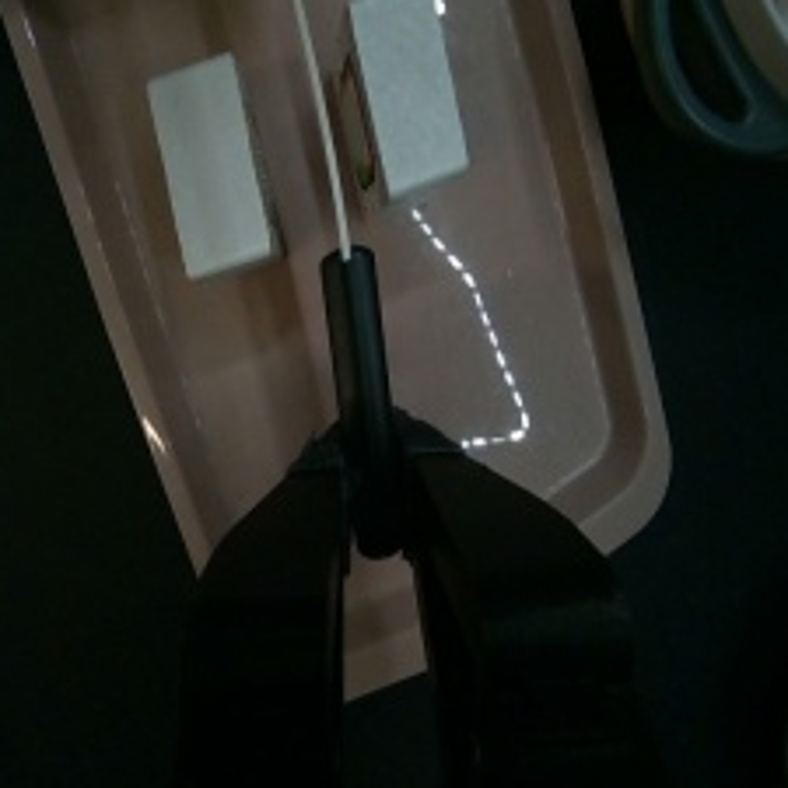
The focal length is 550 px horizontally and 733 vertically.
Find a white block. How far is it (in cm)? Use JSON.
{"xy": [201, 124], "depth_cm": 12.2}
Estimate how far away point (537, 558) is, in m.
0.079
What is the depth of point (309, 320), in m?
0.165
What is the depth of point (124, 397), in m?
0.163
